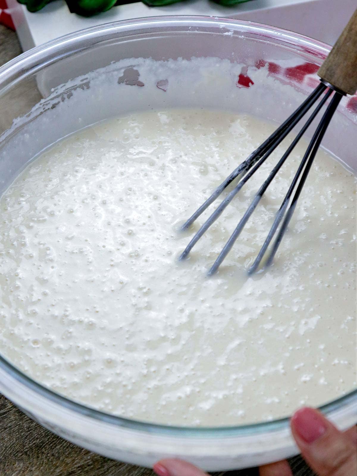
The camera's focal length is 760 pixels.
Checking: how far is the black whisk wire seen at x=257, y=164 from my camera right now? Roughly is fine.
roughly 0.39 m
